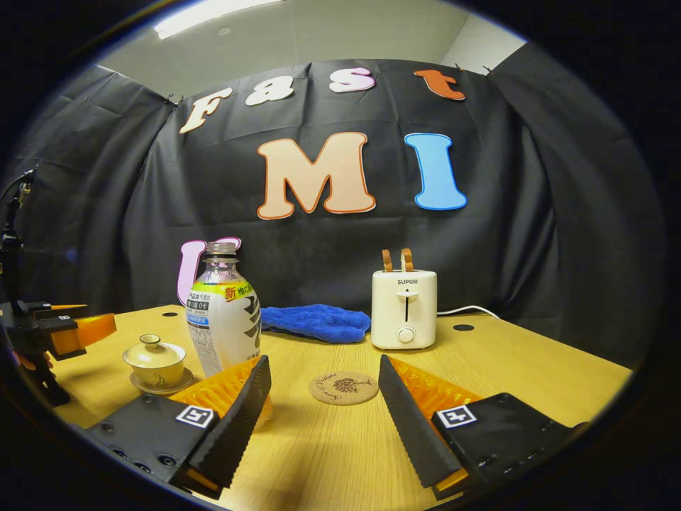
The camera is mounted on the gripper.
Prompt: Identify the one closer to the camera: the spot at pixel [311, 390] or the spot at pixel [258, 332].
Response: spot at pixel [258, 332]

Prompt: Compute the norm of the vector from the spot at pixel [311, 390] to the spot at pixel [311, 432]. Report lengths in centimeters.
Response: 9.1

Prompt: How far away from the viewer does the spot at pixel [438, 138] sit? Report lengths in centimeters.
Response: 61.6

Prompt: Report the depth value at the spot at pixel [344, 204]. Report lengths in centimeters.
Response: 66.7

